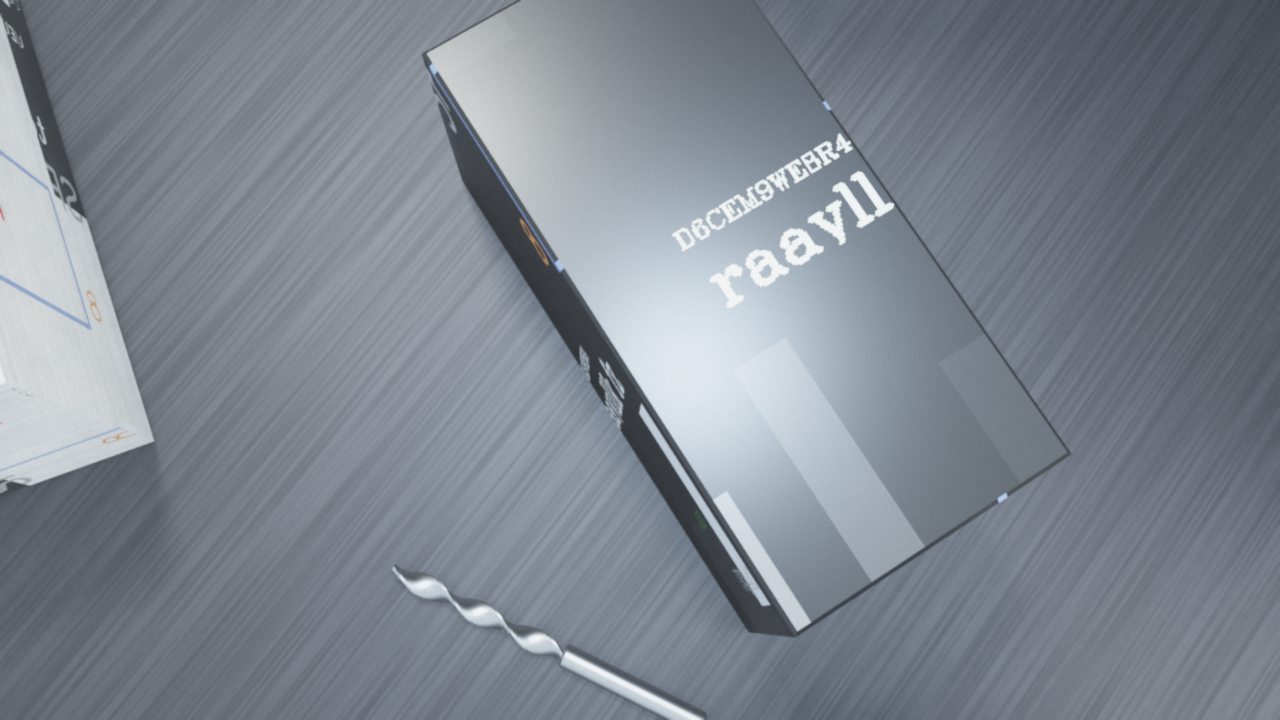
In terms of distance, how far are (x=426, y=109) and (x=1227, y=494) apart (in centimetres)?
21.3

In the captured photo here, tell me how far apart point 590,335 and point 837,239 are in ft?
0.165

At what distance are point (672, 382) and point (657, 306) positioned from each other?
0.014 metres

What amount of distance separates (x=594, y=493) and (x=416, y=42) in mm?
121

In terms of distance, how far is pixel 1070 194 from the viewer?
0.308 metres

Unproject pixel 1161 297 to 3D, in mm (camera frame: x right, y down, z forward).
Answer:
(127, -15, 303)

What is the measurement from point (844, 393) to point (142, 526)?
6.53 inches

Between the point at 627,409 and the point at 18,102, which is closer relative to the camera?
the point at 627,409

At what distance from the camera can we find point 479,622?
27.9 cm

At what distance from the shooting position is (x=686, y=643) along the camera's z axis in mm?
283

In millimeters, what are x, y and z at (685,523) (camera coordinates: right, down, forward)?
(10, 36, 275)

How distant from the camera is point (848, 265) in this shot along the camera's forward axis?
22.7 centimetres

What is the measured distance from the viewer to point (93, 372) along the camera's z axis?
10.37 inches

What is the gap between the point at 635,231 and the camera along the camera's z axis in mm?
227

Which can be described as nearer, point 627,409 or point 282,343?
point 627,409

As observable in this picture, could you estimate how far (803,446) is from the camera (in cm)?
22.0

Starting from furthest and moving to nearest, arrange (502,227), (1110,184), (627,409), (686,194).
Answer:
(1110,184)
(502,227)
(627,409)
(686,194)

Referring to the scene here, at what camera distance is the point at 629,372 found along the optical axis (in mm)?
222

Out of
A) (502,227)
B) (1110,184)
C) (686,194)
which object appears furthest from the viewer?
(1110,184)

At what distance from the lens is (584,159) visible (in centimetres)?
23.0

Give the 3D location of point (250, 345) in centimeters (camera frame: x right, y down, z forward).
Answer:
(-9.2, -0.3, 29.4)

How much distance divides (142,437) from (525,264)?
9.5 centimetres

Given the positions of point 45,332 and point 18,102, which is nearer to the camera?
point 45,332
